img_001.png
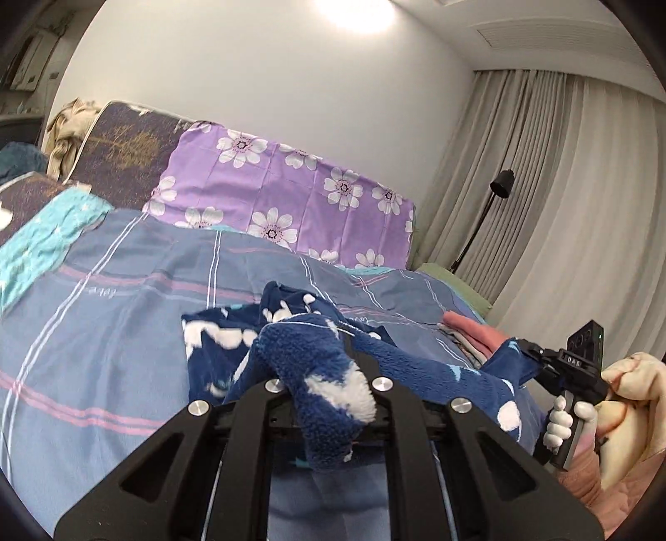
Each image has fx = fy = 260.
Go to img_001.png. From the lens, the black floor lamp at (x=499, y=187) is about 112.4 cm away.
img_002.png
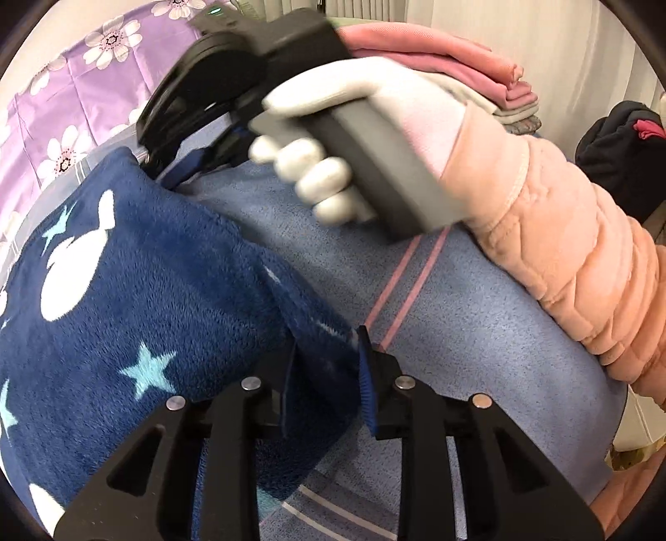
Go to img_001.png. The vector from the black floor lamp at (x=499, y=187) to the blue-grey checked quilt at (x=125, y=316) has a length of 158.7 cm.
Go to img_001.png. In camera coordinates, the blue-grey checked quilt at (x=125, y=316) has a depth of 31.8 cm.
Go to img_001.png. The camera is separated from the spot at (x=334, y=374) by 7.8 cm.
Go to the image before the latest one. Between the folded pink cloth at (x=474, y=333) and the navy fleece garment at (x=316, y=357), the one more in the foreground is the navy fleece garment.
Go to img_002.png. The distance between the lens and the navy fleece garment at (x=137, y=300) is 9.0 cm.
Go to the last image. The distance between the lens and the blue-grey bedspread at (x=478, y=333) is 12.4 cm.
